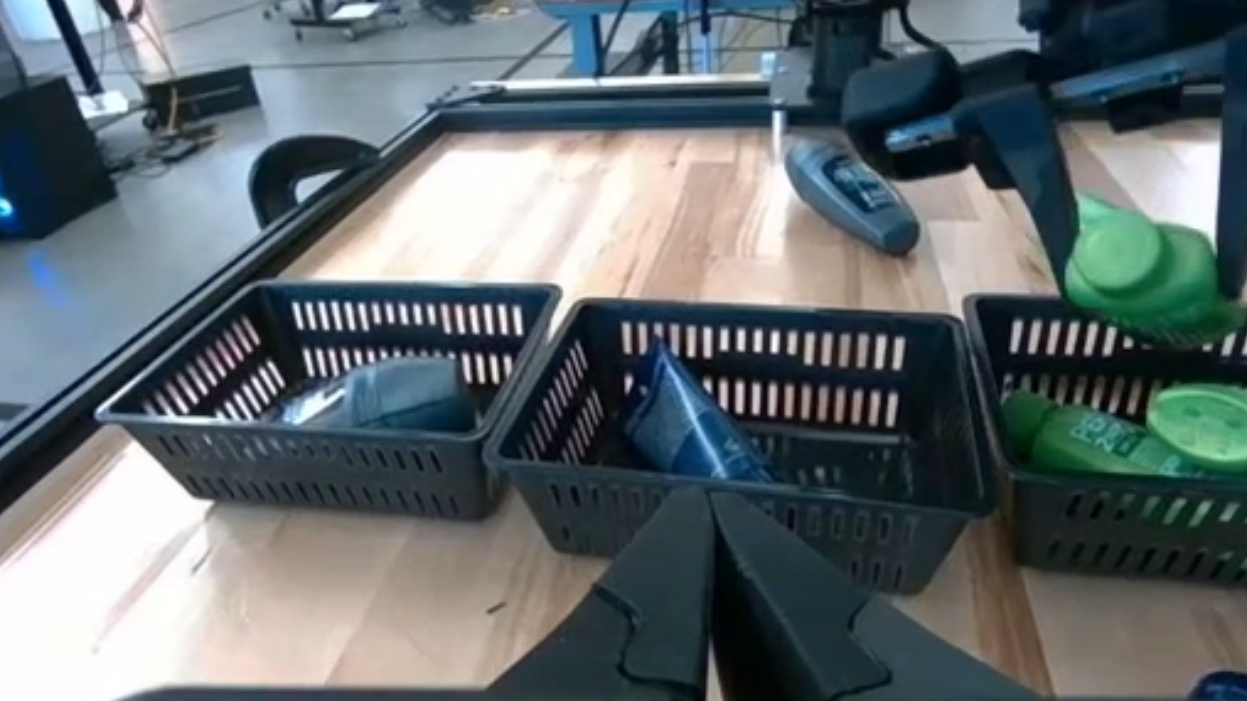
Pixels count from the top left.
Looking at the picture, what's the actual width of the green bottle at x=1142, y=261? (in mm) Roughly 34 mm
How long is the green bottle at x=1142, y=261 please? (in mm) Roughly 56 mm
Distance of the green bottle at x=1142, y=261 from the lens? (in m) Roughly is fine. Roughly 0.24 m
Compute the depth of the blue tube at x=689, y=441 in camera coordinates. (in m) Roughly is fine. Roughly 0.30 m
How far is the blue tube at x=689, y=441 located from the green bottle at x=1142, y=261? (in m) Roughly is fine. Roughly 0.16 m
